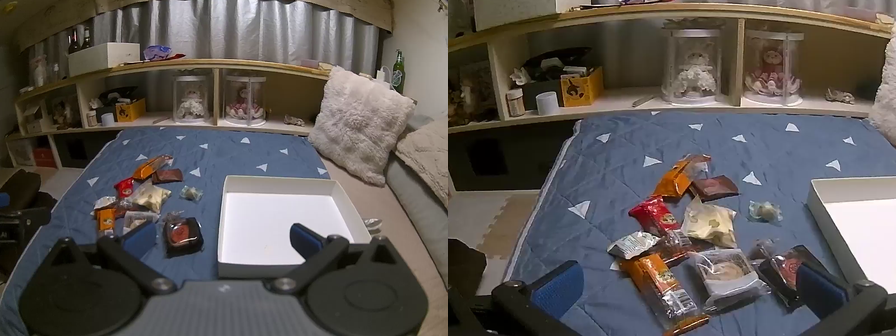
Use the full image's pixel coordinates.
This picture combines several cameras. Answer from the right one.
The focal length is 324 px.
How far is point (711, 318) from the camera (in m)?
0.366
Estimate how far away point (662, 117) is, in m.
0.807
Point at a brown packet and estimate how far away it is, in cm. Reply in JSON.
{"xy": [715, 187], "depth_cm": 57.5}
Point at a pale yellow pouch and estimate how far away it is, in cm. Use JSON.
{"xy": [710, 221], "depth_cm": 48.3}
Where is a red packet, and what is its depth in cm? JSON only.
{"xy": [654, 215], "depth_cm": 48.4}
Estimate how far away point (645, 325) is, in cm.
34.6
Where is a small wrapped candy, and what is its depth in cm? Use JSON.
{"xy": [764, 211], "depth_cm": 52.6}
